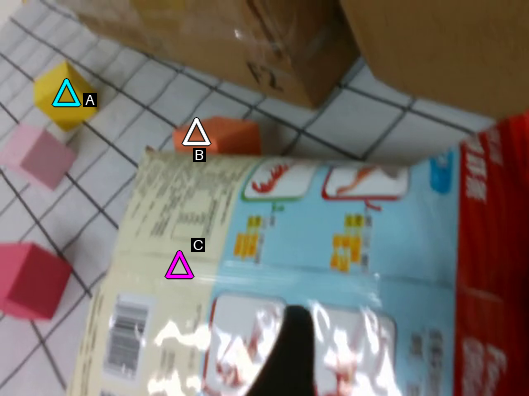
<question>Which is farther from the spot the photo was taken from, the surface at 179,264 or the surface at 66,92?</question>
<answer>The surface at 66,92.</answer>
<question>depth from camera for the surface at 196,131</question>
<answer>26.4 centimeters.</answer>
